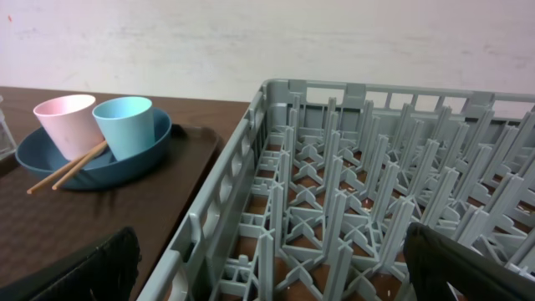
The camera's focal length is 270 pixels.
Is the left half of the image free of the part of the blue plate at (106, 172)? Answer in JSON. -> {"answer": "no"}
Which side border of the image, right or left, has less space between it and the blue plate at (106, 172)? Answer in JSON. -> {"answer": "left"}
